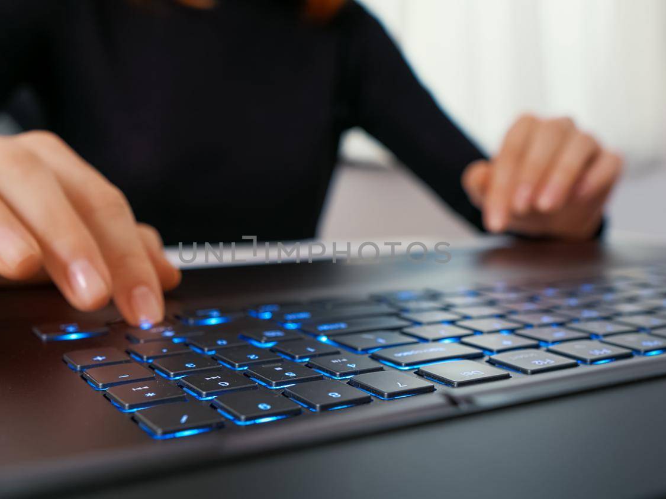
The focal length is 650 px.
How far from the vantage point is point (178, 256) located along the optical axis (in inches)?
23.8

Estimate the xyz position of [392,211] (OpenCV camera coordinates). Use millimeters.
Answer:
(151, -95, 1657)

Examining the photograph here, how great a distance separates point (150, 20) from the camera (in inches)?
34.9

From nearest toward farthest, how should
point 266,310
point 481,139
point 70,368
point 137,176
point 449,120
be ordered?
point 70,368
point 266,310
point 137,176
point 449,120
point 481,139

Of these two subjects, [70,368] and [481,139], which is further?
[481,139]

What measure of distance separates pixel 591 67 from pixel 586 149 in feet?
3.87

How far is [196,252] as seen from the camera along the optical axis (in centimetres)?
63

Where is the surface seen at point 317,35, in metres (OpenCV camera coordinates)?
(-0.02, -0.33, 1.01)

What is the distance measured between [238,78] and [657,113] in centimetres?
140

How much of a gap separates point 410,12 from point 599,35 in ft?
2.06

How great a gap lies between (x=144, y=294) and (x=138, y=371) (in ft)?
0.36

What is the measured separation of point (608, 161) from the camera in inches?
29.8

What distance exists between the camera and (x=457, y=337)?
265mm

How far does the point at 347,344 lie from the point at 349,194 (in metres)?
1.35

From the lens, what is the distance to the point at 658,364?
0.21 metres

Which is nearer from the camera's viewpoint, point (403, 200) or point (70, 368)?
point (70, 368)

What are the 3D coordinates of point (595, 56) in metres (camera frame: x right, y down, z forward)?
(0.71, -0.52, 1.78)

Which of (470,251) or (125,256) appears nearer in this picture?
(125,256)

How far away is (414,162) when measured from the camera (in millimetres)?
1014

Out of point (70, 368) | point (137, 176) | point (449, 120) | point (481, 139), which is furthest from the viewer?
point (481, 139)

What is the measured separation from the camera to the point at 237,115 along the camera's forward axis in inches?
36.4

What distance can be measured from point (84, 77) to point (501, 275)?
2.07 feet

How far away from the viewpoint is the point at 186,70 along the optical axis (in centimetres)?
89
